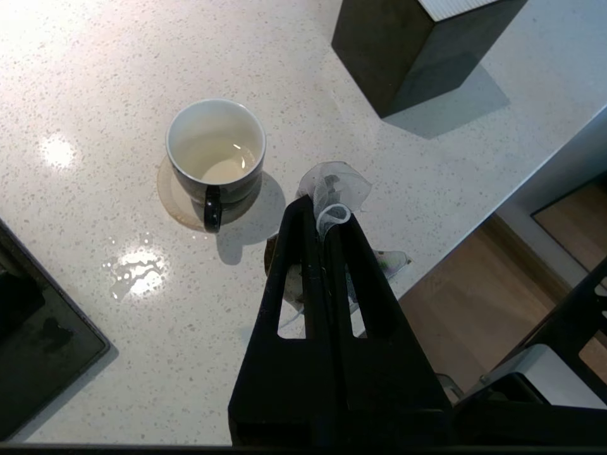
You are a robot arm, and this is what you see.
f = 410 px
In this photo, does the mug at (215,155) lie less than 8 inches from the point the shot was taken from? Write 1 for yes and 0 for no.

0

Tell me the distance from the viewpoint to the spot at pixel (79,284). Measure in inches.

The depth is 15.5 inches.

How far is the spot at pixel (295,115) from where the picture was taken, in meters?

Somewhere near 0.502 meters.

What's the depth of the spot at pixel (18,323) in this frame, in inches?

Around 14.5 inches.

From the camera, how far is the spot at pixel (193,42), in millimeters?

Approximately 518 millimeters.

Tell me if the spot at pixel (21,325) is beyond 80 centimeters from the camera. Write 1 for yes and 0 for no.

0

